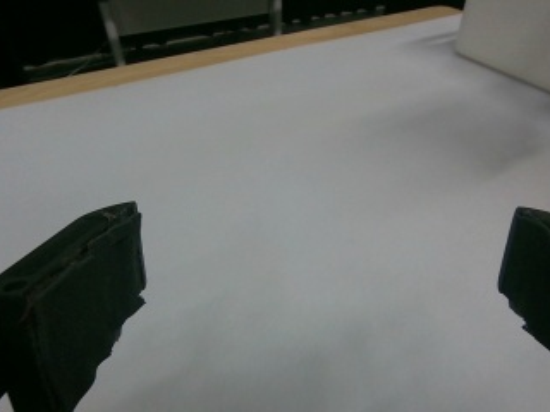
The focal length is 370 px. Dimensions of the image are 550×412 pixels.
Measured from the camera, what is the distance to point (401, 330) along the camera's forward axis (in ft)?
0.595

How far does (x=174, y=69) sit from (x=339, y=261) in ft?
1.147

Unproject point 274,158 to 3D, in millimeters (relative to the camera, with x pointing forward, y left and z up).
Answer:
(286, 0, 36)

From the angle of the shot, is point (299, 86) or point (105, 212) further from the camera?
point (299, 86)

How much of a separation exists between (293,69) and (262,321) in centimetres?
30.7

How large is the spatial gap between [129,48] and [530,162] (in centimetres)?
212.6

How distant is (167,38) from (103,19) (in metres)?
0.636

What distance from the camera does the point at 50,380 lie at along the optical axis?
0.204 ft

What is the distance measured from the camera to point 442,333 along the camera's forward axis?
18.0cm

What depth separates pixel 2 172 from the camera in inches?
10.74

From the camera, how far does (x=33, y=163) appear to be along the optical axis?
0.922 feet

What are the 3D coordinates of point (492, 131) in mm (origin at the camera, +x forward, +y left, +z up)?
(317, -189, 65)

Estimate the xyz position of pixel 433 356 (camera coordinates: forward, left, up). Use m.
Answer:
(0.172, -0.075, -0.071)

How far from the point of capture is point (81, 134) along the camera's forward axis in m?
0.310

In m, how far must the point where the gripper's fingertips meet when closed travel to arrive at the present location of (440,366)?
0.107

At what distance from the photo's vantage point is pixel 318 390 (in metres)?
0.161

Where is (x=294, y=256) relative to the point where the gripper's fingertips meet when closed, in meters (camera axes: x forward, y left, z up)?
(0.102, 0.002, -0.022)

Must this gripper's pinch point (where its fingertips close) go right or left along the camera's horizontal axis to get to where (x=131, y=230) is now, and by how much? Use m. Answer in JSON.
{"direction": "left", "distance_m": 0.045}

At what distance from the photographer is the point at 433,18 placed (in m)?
0.569

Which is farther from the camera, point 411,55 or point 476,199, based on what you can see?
point 411,55

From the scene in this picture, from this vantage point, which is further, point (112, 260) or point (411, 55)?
point (411, 55)

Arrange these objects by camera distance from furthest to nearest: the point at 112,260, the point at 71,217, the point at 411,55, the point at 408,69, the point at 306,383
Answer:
the point at 411,55, the point at 408,69, the point at 71,217, the point at 306,383, the point at 112,260

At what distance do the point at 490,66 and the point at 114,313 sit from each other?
1.531 ft

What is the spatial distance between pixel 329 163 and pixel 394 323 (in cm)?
13.4

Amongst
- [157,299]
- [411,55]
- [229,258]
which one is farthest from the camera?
[411,55]

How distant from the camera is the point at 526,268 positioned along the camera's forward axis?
0.083 m

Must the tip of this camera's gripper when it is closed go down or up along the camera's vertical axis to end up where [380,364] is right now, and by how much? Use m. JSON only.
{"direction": "down", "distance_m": 0.065}
